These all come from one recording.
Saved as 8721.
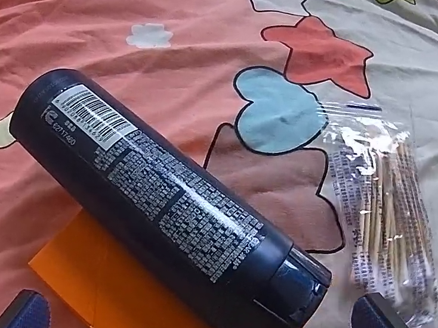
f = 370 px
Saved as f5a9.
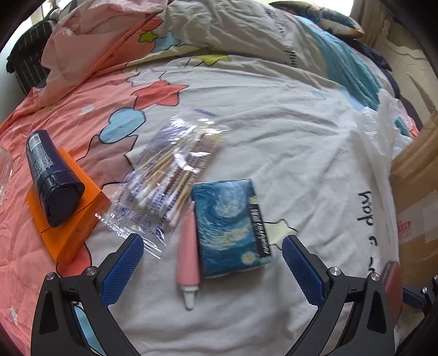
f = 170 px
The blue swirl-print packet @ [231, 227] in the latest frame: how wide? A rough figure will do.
Approx. 4 cm.
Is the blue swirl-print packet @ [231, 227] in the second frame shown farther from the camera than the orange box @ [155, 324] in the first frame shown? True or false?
False.
